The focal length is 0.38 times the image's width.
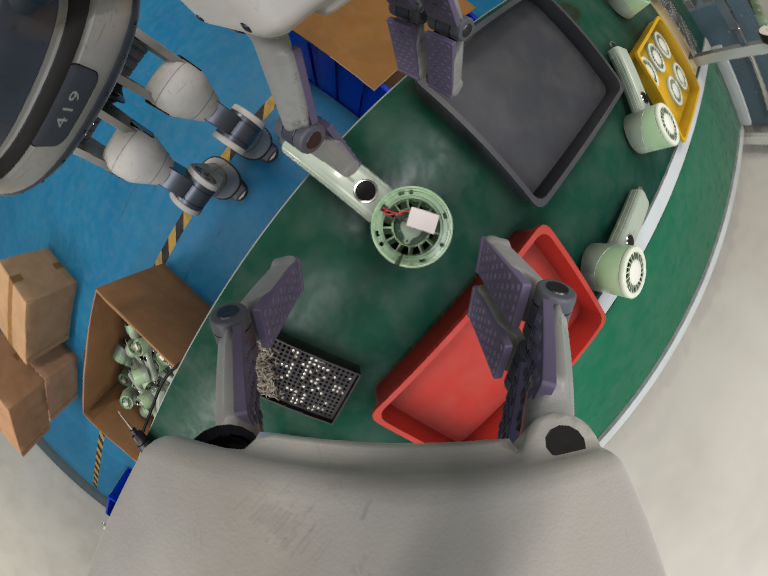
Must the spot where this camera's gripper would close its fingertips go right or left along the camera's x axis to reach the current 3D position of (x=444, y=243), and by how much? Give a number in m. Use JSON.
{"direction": "right", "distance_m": 0.044}

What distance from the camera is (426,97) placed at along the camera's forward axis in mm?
238

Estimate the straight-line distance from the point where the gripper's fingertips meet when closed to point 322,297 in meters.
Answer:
0.167

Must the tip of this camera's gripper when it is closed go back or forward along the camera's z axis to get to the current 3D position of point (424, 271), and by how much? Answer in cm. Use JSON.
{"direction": "forward", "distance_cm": 16.1}

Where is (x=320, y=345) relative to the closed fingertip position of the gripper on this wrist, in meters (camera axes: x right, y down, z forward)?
(-0.068, 0.060, 0.166)

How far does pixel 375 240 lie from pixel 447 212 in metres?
0.058

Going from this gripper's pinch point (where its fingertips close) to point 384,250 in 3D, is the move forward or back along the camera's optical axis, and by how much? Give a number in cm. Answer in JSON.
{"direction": "forward", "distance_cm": 8.6}

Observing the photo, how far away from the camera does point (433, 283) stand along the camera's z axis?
0.972ft

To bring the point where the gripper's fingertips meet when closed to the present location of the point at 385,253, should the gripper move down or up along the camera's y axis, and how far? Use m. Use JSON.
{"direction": "up", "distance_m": 0.025}

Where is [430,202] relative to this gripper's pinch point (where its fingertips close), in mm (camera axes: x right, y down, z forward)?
(34, -65, 85)

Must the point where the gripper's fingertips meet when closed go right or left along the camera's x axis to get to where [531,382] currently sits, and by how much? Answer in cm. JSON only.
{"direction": "right", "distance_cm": 3.3}

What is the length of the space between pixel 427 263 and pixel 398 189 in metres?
0.059

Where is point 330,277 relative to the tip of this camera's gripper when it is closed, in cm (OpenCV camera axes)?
(-5.3, -1.0, 15.0)

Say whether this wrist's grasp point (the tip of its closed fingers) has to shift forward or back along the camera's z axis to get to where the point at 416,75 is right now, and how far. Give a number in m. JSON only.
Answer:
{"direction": "forward", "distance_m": 0.022}

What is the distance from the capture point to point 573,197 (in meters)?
0.294

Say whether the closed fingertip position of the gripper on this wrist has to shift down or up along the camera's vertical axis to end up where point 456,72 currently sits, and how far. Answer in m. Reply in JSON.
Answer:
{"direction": "up", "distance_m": 0.119}

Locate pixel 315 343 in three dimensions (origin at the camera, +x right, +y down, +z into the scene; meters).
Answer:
(-0.071, 0.058, 0.296)

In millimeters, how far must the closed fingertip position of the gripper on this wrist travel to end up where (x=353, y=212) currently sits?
158

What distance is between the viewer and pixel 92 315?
0.562 m

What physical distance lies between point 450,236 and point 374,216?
0.192 ft
